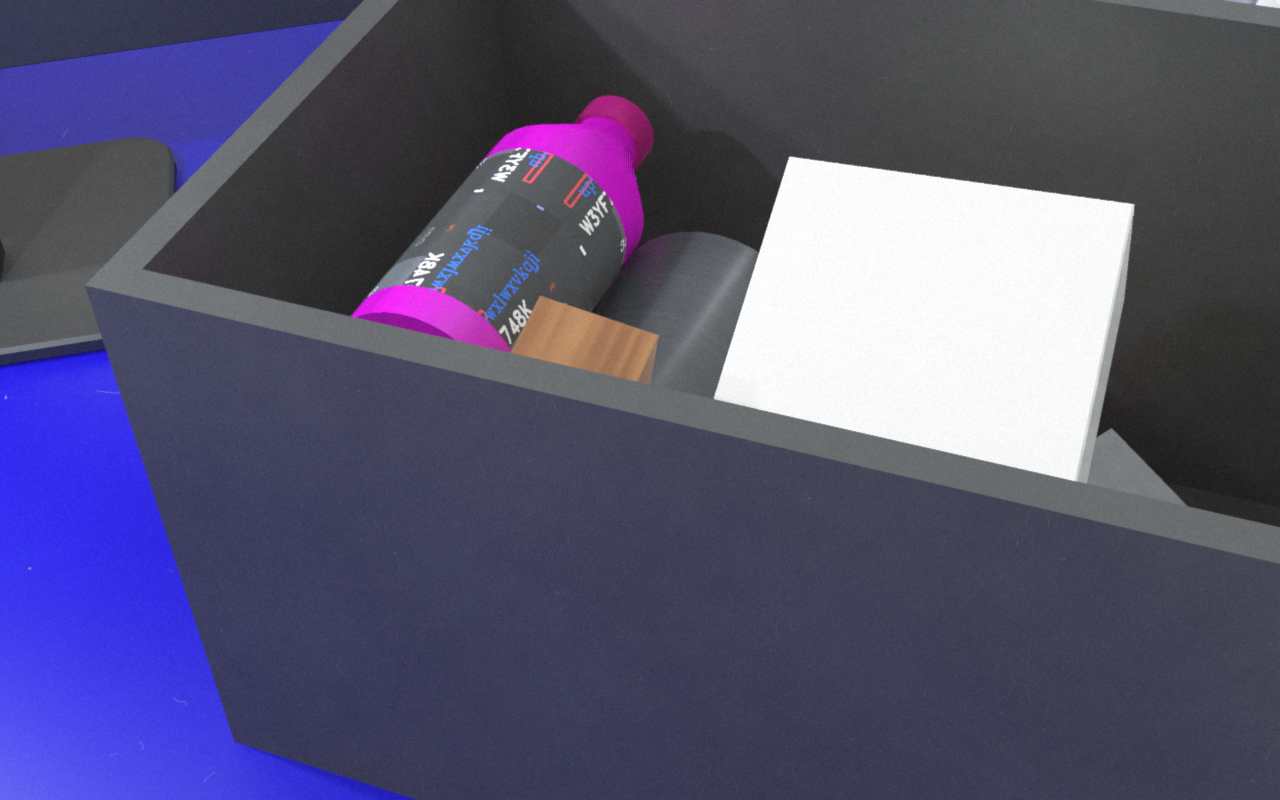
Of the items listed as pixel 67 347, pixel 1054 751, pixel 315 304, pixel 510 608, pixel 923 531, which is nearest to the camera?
pixel 923 531

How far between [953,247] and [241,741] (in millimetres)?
325

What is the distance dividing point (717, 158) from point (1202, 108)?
0.638 ft

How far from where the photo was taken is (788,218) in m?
0.637

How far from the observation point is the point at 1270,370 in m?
0.734

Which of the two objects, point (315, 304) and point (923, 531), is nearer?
point (923, 531)

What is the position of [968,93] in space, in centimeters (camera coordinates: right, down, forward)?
(12.1, -11.3, 70.7)

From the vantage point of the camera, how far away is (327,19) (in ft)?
2.953

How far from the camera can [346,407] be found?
1.857 ft

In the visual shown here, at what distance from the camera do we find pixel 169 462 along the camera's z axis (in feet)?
2.037

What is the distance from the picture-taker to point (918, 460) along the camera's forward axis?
49.8cm

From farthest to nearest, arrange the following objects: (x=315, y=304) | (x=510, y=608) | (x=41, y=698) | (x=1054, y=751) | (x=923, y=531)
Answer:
1. (x=41, y=698)
2. (x=315, y=304)
3. (x=510, y=608)
4. (x=1054, y=751)
5. (x=923, y=531)

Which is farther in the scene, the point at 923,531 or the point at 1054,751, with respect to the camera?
the point at 1054,751

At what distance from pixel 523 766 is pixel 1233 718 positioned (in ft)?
0.825

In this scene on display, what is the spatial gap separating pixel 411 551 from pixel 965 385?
0.592ft

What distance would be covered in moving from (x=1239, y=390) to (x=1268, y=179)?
0.326ft

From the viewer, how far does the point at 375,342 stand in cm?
54.8

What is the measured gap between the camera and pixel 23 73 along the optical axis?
109.9 cm

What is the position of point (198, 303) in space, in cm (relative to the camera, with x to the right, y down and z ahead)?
(-13.1, -2.9, 56.7)

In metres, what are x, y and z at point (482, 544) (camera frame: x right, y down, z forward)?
(-0.048, 0.044, 0.583)

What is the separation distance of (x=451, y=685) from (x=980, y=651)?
19.6 centimetres

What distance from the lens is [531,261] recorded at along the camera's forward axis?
2.101ft

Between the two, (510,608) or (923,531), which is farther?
(510,608)
